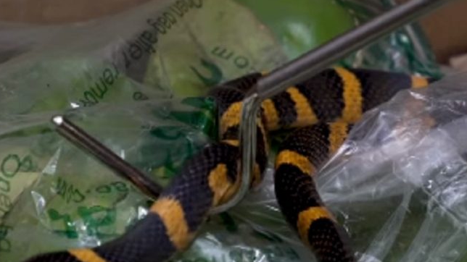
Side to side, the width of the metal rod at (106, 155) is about 0.7 cm.
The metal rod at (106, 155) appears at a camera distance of 72.0 cm.
